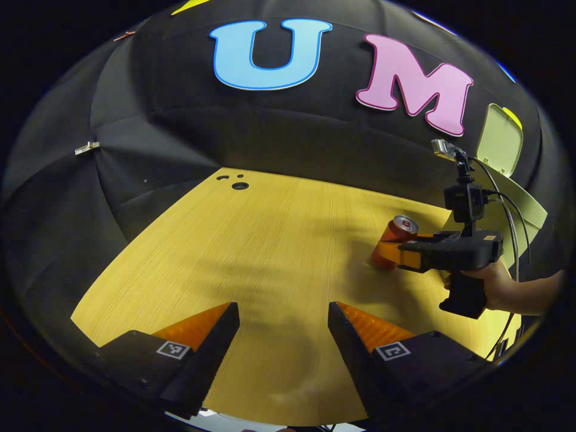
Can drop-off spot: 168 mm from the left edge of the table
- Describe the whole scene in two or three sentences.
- A wooden table stands in front of dark fabric, on which a blue letter U and a pink letter M are displayed. On the right, a hand holds a black gripper with orange fingers around a can. Another pair of black and orange gripper fingers reaches in from the bottom of the view.
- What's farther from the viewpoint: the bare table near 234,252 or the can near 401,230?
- The bare table
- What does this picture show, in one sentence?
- It shows a fisheye view of a wooden table where a hand-held gripper is grasping a can, with another gripper's jaws in the foreground.
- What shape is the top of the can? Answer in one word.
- Round
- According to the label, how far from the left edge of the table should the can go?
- 168 mm
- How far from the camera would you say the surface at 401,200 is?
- 57.6 cm
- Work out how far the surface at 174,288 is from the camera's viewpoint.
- 27.1 cm
